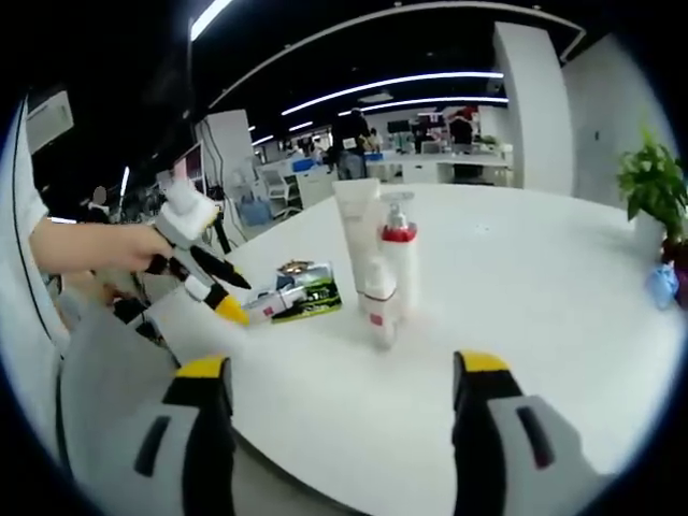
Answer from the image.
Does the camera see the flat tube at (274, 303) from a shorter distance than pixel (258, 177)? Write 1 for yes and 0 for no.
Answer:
1
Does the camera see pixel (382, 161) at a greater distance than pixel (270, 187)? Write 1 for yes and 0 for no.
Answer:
0
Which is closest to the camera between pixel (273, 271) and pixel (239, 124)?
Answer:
pixel (273, 271)
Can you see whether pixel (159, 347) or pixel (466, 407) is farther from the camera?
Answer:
pixel (159, 347)
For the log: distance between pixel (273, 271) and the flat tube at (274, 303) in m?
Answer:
around 0.17 m
